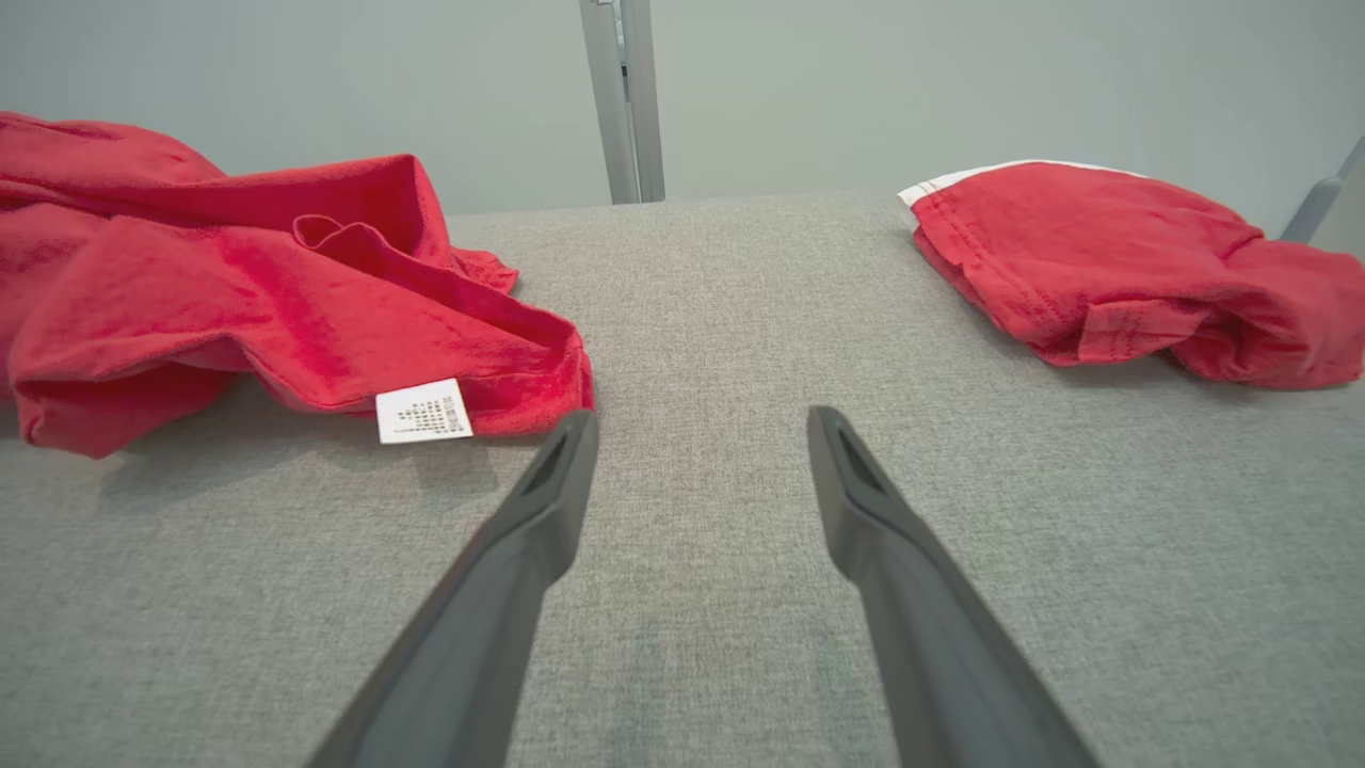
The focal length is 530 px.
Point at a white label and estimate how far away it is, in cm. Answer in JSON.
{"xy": [419, 412], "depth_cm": 17.7}
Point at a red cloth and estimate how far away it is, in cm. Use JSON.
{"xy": [192, 275], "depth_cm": 18.6}
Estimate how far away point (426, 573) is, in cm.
16.2
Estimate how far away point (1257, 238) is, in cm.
23.8
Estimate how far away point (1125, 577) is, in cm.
15.2
